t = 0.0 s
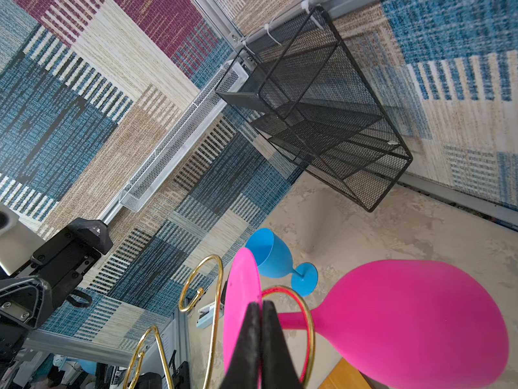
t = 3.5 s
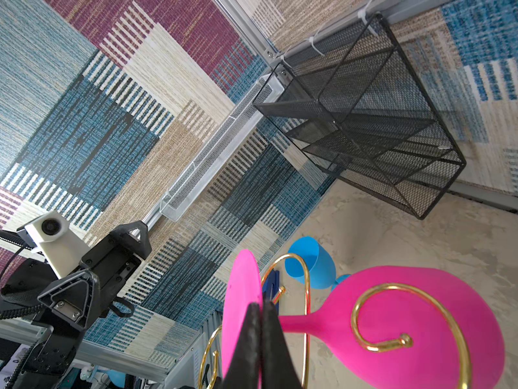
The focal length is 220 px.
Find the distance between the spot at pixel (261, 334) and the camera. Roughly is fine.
0.08 meters
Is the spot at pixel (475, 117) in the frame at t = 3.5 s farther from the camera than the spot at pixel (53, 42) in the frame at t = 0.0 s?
No
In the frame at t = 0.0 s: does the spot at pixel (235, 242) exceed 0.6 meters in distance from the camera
Yes
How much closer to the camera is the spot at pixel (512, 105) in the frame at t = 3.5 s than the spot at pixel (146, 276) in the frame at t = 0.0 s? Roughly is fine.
0.48 meters
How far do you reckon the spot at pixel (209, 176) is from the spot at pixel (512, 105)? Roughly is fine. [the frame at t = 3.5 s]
0.57 meters
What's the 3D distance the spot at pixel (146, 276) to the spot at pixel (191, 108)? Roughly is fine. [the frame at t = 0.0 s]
0.56 meters
